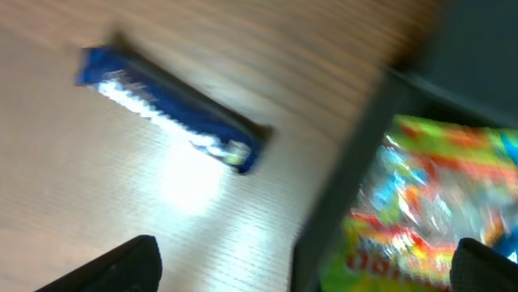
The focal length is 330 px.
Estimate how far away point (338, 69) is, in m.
0.25
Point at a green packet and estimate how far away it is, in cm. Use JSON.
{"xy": [443, 210], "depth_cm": 25.8}
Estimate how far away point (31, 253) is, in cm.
31.8
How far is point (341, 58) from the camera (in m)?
0.24
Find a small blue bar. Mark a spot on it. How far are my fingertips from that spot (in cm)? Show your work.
Where the fingertips would meet: at (299, 255), depth ≈ 9.5 cm
Small blue bar: at (170, 111), depth ≈ 23.8 cm
Ahead = object depth - fingertip depth = 23.8 - 9.5 = 14.3 cm
Right of the fingertips ≈ -9.5 cm
Down from the fingertips ≈ -5.3 cm
Total distance = sqrt(ahead^2 + right^2 + down^2) = sqrt(14.3^2 + (-9.5)^2 + (-5.3)^2) = 18.0 cm
